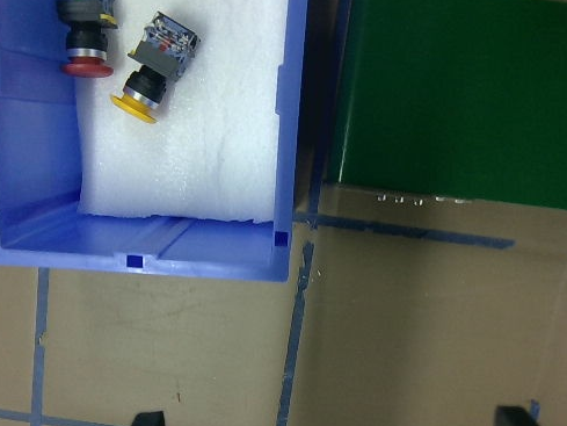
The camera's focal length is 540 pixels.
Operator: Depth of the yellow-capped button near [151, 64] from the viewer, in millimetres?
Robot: 408
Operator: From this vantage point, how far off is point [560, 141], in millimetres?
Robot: 401
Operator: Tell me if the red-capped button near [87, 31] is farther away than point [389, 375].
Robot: No
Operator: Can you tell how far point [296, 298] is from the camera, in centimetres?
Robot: 50.1
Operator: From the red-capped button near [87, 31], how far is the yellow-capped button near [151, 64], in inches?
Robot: 2.1
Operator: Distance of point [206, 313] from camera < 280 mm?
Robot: No
